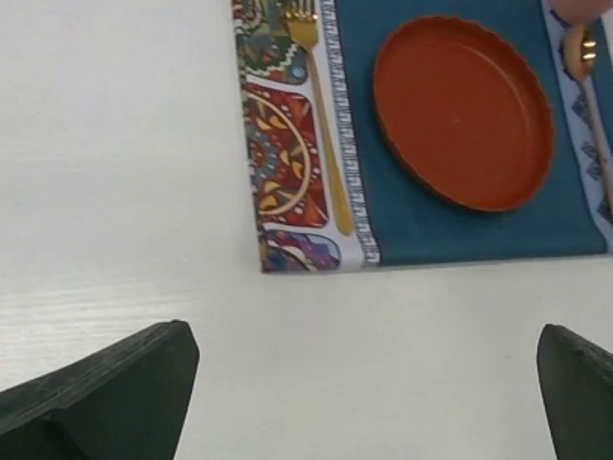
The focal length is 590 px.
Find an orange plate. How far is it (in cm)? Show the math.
Pixel: (460, 103)
Endpoints: (387, 42), (543, 182)
Size in pixels = sqrt((543 - 387)^2 + (182 - 42)^2) = 210 px
True size: about 17.5 cm
Depth = focal length * true size / size in pixels = 590 * 17.5 / 210 = 49.2 cm
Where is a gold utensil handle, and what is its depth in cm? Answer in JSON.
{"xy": [339, 200], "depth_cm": 43.0}
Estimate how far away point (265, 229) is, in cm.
39.3
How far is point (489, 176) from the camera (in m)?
0.500
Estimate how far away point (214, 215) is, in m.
0.396
